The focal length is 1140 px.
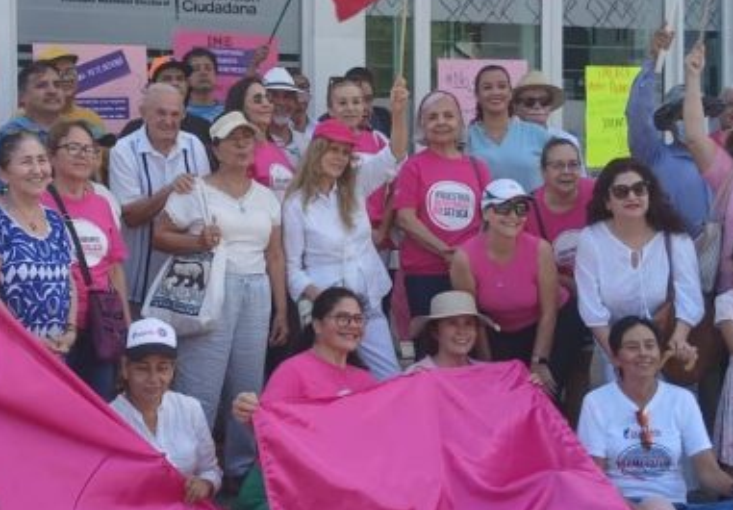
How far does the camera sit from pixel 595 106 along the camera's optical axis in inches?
367

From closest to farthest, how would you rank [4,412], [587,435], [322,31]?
[4,412] → [587,435] → [322,31]

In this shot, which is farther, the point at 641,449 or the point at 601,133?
the point at 601,133

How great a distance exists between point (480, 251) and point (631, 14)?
4.67 metres

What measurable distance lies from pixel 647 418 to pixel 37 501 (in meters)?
2.57

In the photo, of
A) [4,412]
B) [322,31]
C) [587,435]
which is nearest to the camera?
[4,412]

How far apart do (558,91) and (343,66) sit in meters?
2.12

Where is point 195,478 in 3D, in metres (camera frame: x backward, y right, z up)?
(-4.65, -0.70, -0.90)

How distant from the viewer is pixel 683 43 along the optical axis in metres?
9.67

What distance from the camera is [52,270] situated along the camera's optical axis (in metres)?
4.63

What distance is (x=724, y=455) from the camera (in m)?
5.41

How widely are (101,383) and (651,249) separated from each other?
102 inches

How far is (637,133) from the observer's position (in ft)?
19.3

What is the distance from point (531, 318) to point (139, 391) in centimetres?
197

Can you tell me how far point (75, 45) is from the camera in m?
7.68

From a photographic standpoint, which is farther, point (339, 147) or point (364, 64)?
point (364, 64)

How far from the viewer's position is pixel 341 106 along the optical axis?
19.1 feet

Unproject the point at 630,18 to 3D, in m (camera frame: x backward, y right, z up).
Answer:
(-9.42, 2.18, 1.96)

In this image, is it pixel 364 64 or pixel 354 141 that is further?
pixel 364 64

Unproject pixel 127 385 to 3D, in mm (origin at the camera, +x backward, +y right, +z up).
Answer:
(-4742, -992, -543)

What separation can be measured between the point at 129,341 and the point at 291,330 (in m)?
1.21

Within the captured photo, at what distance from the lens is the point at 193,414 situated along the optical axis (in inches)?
189

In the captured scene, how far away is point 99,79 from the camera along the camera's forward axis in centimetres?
770
